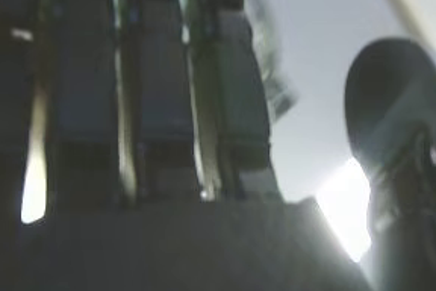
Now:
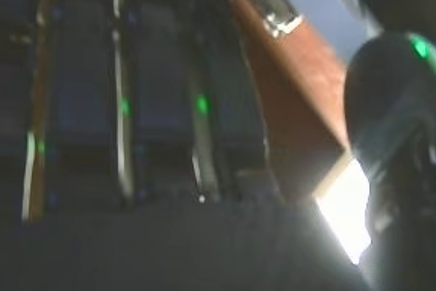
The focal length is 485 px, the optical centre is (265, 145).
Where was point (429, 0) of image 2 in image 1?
out of view
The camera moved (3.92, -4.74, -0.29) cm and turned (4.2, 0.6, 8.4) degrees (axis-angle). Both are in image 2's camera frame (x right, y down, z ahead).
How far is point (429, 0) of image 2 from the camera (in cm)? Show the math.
In image 1: out of view, so can't triangulate
Depth ~ 76.2 cm
